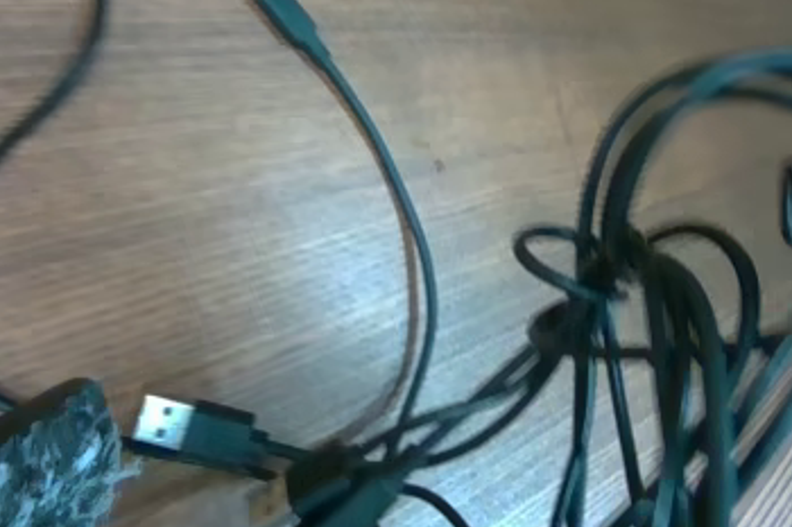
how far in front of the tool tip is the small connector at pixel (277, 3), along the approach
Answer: Estimated 19.0 centimeters.
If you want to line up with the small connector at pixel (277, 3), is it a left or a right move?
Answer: My answer: left.
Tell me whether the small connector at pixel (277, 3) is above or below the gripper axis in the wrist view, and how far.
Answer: About 0.8 centimeters up.
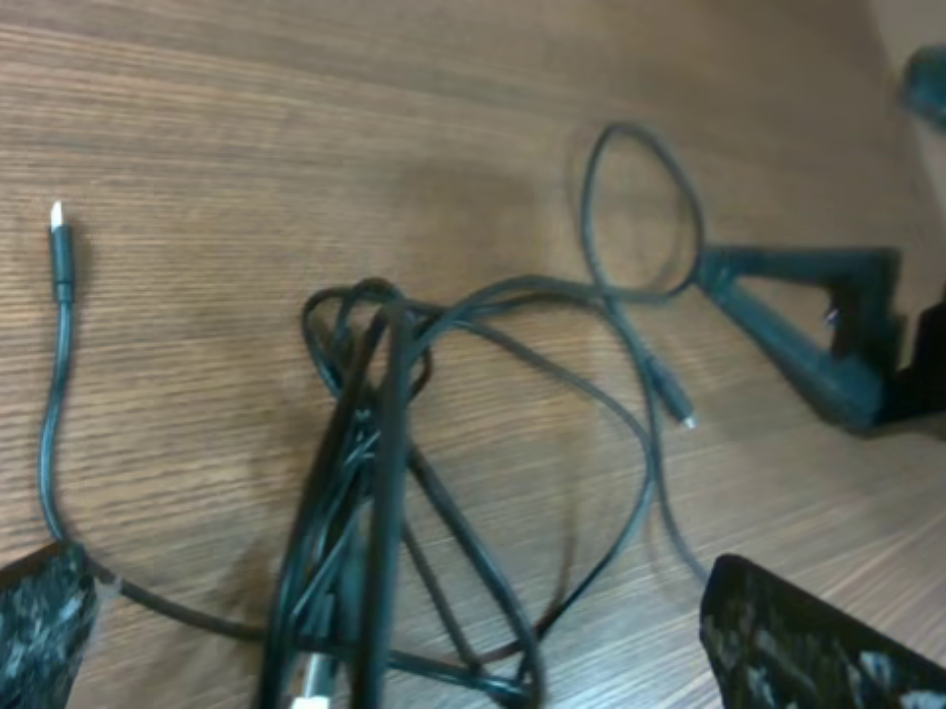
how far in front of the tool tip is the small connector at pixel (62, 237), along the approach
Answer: Estimated 10.4 centimeters.
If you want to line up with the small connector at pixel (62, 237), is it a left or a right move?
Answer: My answer: left.
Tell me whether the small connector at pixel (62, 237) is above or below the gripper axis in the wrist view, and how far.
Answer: About 2.4 centimeters up.
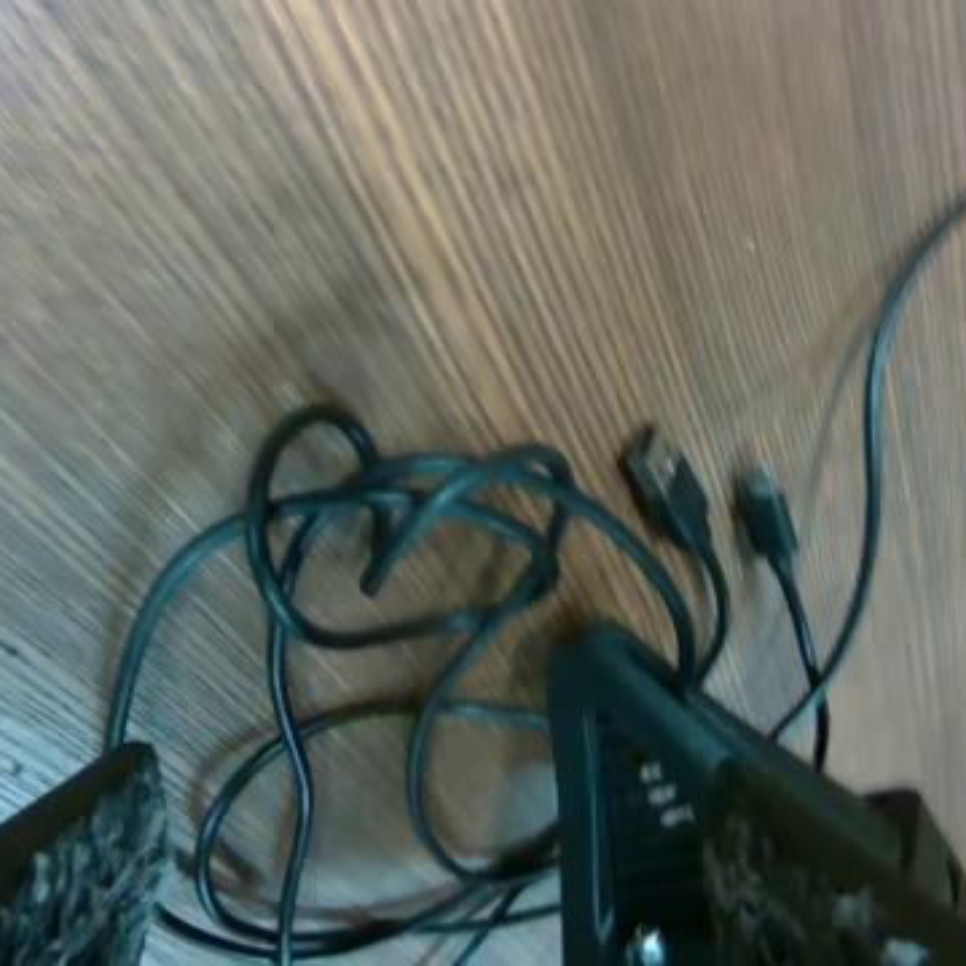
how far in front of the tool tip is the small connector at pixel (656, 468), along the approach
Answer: Estimated 10.4 centimeters.
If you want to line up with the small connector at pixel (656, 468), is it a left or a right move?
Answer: My answer: right.
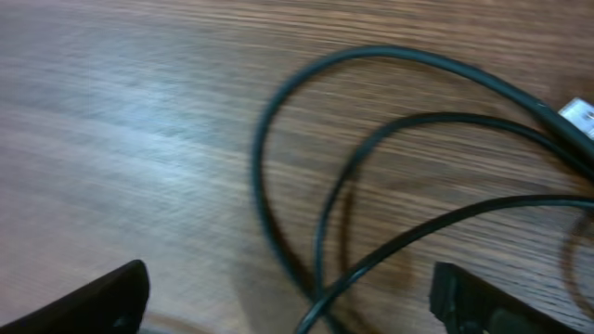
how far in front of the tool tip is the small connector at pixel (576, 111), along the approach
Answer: Estimated 3.3 centimeters.
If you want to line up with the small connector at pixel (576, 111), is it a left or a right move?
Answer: My answer: right.
